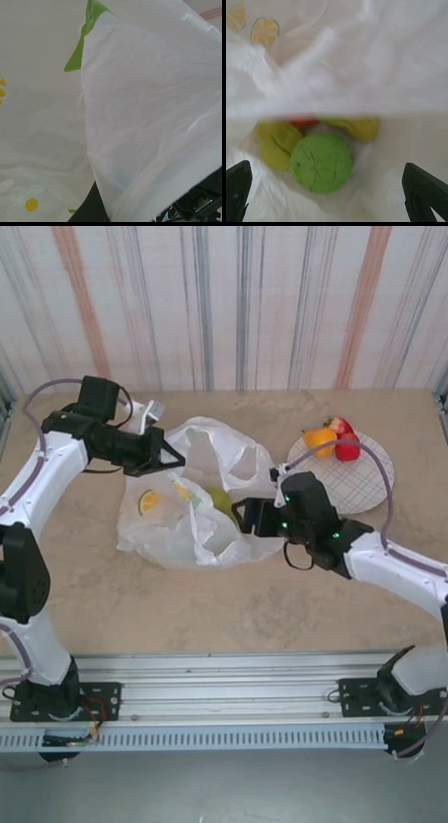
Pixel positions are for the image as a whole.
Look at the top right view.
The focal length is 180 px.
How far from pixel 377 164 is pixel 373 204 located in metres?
0.044

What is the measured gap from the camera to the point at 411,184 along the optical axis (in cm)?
8.9

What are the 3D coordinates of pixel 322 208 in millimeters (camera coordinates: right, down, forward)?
(-19, 124, 231)

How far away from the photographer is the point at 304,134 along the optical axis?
0.280 metres

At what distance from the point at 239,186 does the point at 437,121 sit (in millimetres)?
203

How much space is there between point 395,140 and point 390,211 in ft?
0.256

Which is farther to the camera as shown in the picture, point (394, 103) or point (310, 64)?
point (310, 64)

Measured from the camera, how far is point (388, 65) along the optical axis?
0.862ft

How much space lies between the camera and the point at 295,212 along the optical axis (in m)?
0.245

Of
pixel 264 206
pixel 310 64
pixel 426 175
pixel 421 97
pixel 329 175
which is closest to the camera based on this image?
pixel 426 175

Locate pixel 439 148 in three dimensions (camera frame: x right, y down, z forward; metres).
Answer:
(0.108, 0.040, 0.199)

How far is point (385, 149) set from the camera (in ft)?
0.732

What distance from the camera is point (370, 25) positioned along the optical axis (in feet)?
1.002

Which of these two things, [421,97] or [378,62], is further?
[378,62]

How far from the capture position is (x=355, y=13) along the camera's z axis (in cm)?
33.1

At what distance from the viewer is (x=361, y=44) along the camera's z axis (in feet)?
0.982

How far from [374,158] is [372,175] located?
20 mm
